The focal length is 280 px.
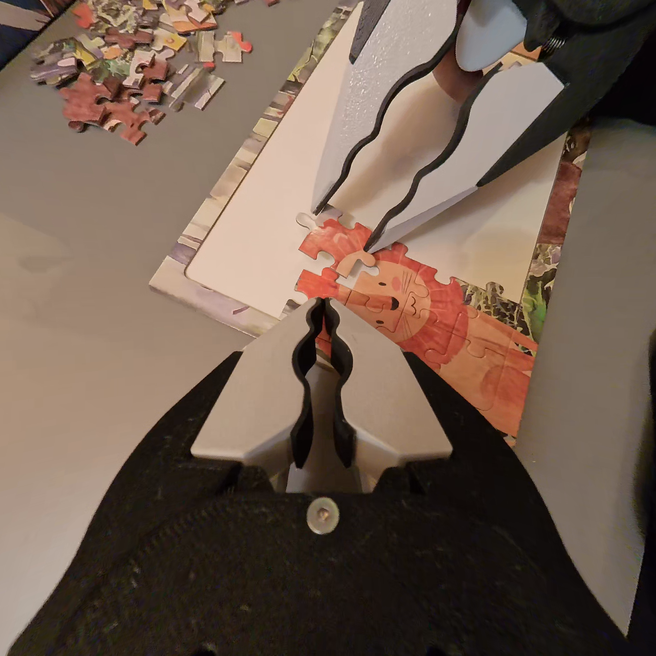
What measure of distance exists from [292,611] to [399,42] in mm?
168

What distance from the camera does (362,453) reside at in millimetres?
71

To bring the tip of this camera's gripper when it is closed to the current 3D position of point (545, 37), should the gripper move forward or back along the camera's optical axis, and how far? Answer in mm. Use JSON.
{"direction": "back", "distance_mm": 54}

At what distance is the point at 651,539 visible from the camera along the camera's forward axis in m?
0.135

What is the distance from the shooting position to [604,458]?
14.4 cm

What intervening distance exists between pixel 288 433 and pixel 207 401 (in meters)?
0.026

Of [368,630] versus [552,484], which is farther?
[552,484]

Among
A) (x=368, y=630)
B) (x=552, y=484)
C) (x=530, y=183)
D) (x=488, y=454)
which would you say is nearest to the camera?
(x=368, y=630)

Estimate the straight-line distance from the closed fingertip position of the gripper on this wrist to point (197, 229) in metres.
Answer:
0.092

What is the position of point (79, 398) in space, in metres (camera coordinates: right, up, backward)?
(-0.127, -0.036, -0.140)

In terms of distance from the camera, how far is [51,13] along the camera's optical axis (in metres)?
0.201

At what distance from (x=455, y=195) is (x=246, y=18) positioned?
0.231 m

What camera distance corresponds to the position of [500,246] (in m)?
0.173

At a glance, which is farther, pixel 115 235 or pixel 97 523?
pixel 115 235

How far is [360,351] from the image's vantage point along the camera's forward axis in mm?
97

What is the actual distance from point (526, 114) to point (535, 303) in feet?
0.328

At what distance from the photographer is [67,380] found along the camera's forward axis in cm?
14.2

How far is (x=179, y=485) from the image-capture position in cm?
5.8

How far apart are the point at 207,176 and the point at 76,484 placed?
182mm

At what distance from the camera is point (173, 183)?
174 mm

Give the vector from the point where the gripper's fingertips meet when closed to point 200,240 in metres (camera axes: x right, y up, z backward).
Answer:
(-0.077, 0.038, -0.013)

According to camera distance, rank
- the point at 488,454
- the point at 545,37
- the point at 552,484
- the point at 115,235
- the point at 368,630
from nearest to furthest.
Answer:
the point at 368,630, the point at 488,454, the point at 545,37, the point at 552,484, the point at 115,235

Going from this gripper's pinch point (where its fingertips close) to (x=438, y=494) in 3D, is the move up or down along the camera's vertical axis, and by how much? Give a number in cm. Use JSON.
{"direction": "down", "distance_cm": 4.9}

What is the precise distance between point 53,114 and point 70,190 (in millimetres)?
64

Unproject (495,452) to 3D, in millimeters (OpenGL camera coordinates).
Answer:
(40, -29, -65)

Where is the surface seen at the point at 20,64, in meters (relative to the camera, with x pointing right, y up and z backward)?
(-0.215, 0.184, -0.192)

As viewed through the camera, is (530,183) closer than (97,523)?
No
